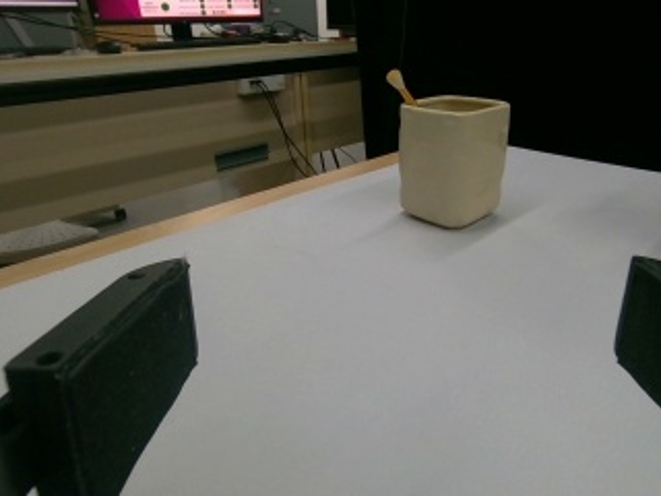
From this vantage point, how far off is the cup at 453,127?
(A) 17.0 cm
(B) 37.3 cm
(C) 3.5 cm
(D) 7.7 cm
(B)
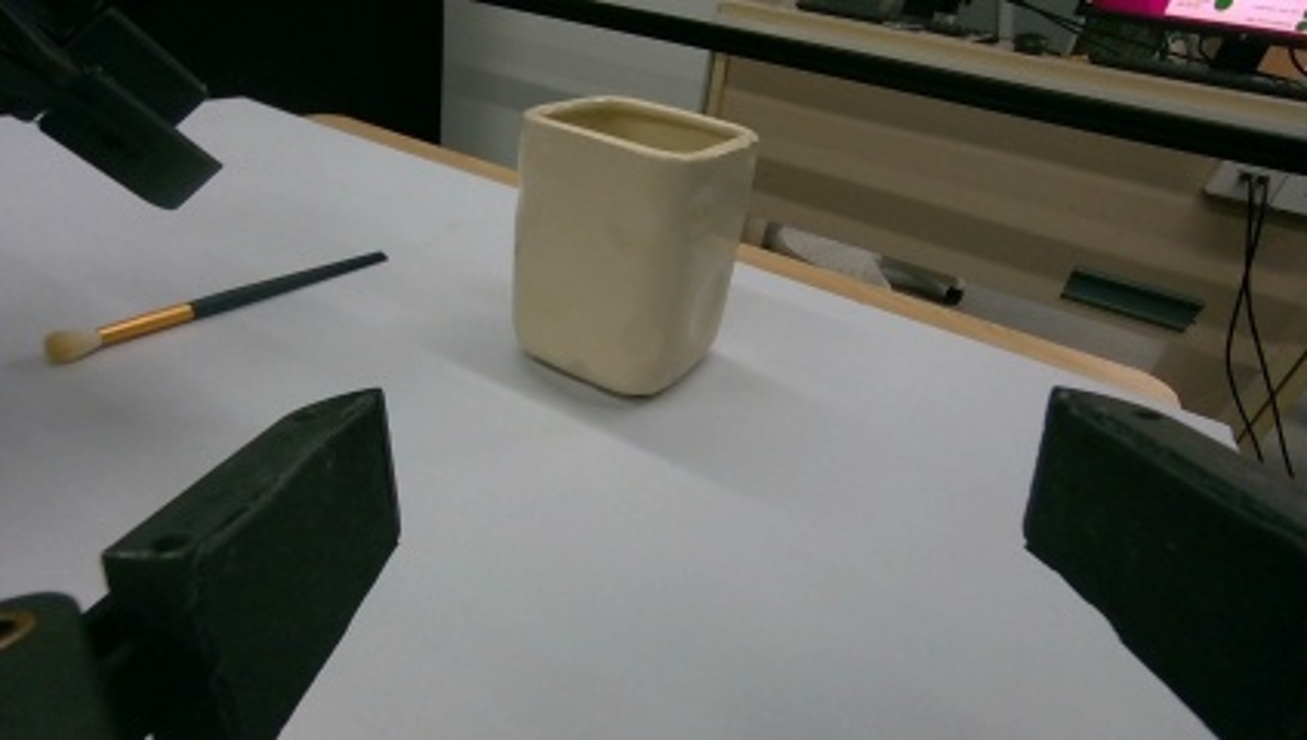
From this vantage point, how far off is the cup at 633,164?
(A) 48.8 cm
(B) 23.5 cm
(B)
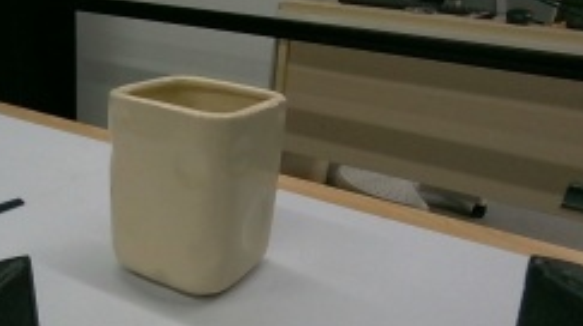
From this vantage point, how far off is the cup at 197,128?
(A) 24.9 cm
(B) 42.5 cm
(A)
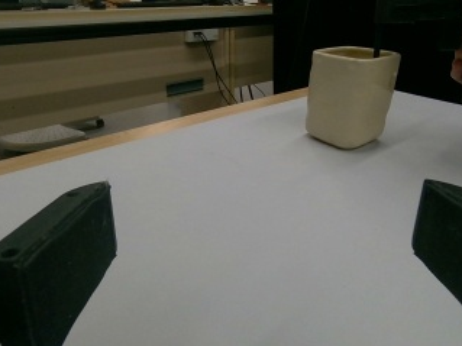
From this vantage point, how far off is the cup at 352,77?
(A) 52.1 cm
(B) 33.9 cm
(B)
